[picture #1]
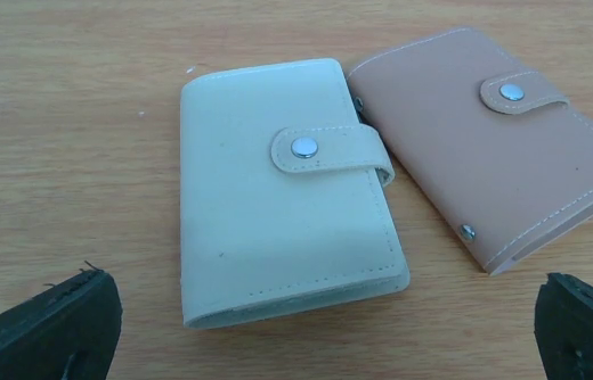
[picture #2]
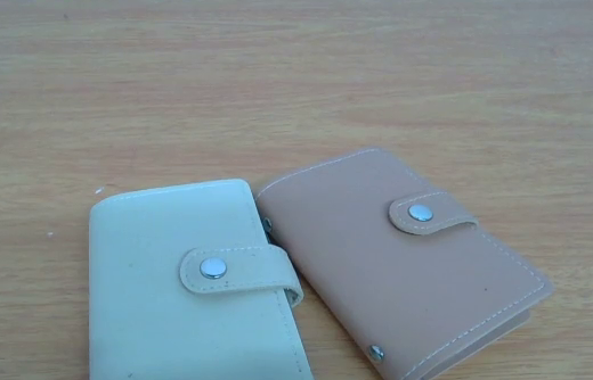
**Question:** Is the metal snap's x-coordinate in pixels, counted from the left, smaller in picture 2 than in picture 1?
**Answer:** yes

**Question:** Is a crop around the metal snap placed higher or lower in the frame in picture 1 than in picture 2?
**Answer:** higher

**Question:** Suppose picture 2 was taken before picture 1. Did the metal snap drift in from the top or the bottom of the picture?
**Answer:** the bottom

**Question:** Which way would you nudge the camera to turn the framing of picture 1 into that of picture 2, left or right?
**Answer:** right

